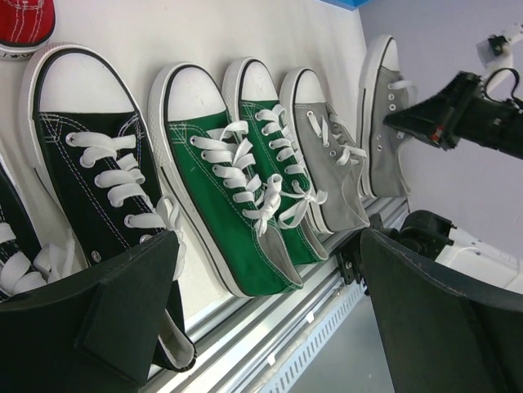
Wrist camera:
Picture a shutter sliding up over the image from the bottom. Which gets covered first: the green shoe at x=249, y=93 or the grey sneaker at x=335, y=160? the grey sneaker
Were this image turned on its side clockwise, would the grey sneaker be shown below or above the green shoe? below
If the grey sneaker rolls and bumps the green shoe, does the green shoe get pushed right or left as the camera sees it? left
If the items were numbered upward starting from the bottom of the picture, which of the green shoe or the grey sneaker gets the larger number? the green shoe
